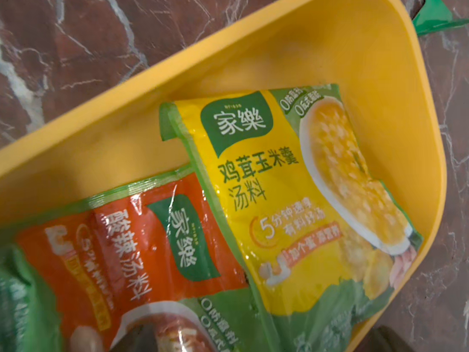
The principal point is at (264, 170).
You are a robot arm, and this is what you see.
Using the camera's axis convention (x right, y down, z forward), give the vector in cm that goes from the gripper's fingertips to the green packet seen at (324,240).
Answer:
(2.9, -2.1, 3.6)
